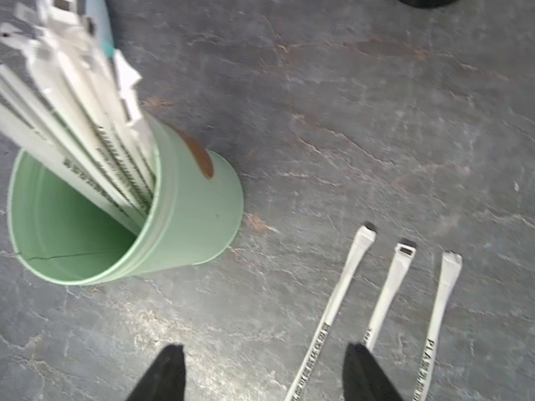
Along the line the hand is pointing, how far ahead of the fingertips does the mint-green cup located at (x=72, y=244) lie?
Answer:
To be level with the mint-green cup located at (x=72, y=244), the gripper must still advance 5.6 inches.
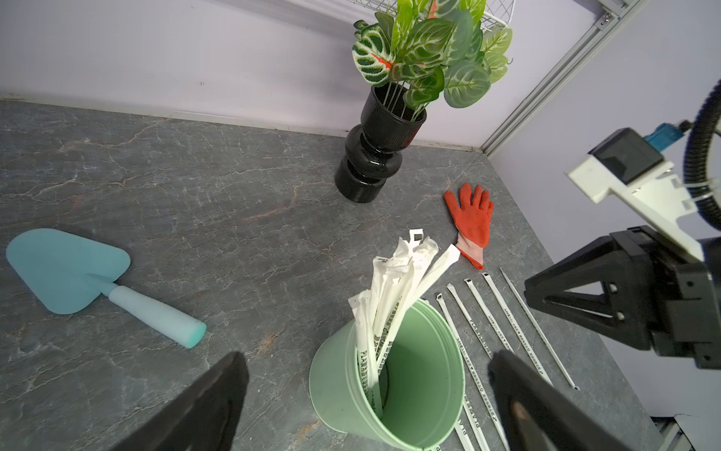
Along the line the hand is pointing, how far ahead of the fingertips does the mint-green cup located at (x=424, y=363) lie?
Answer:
To be level with the mint-green cup located at (x=424, y=363), the gripper must still advance 4.1 inches.
